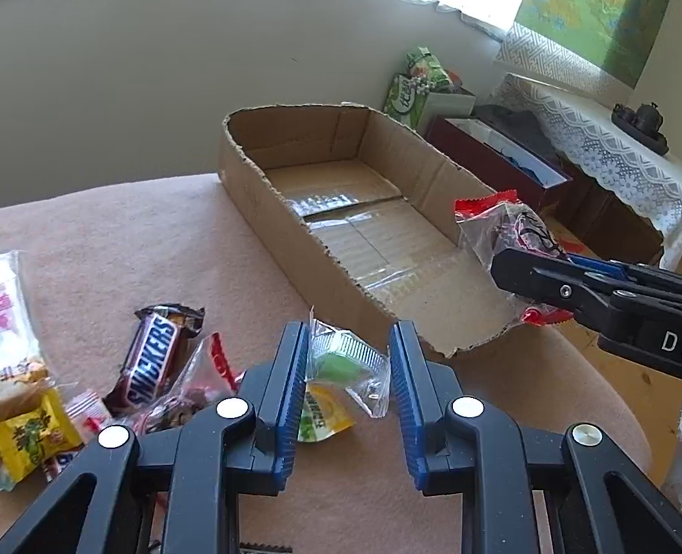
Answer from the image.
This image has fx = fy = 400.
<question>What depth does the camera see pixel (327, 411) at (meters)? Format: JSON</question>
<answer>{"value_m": 0.190}</answer>
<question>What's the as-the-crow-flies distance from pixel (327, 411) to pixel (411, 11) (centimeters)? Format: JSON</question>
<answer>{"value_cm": 86.0}</answer>
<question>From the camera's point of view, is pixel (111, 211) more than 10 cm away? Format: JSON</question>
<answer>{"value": true}</answer>
